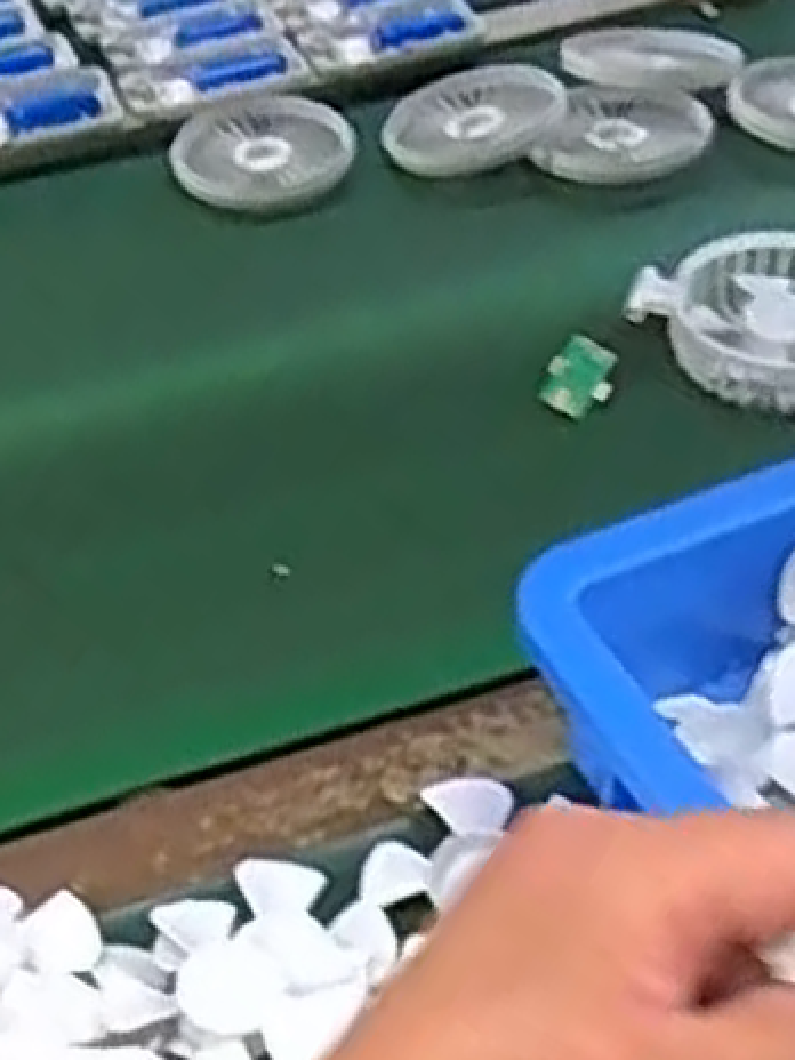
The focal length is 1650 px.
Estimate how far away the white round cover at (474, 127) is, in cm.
82.8
